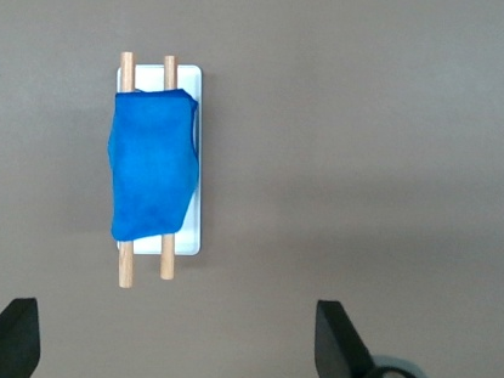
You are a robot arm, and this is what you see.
Give the lateral move that would center the gripper on the fabric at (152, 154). Left 4.5 centimetres.
How far forward must the end effector still travel before its fingertips come level with the fabric? Approx. 31.8 centimetres.
